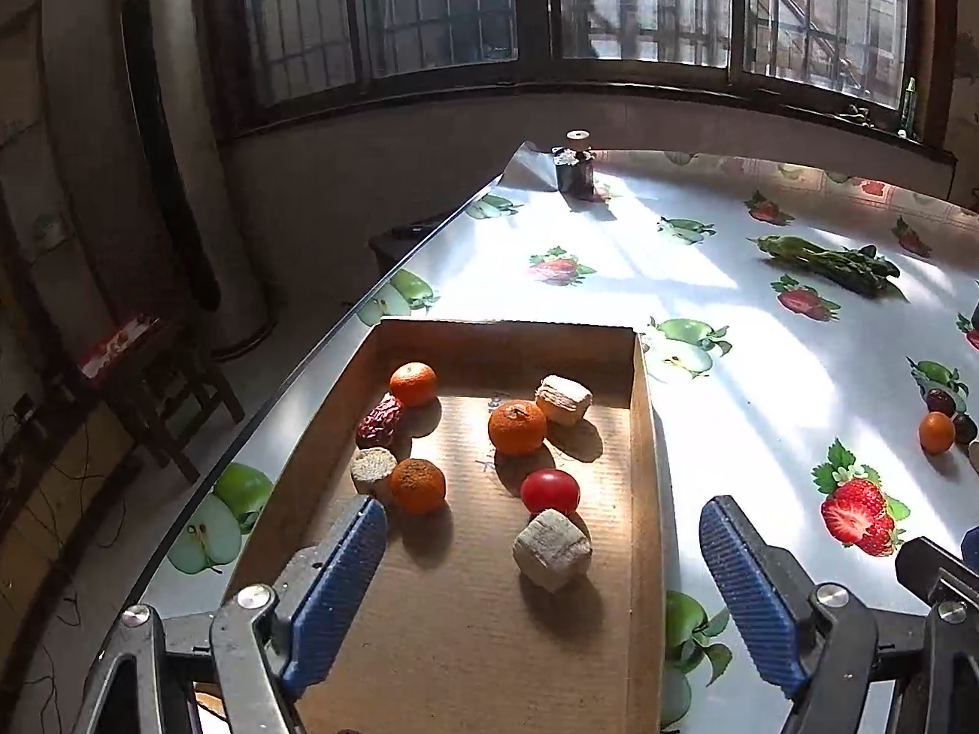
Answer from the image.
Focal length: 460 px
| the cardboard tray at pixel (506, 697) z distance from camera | 17.4 centimeters. |
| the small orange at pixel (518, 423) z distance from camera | 27.0 centimeters. |
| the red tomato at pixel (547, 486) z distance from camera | 23.7 centimeters. |
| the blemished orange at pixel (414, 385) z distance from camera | 30.8 centimeters. |
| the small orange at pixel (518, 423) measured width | 3.5 centimeters. |
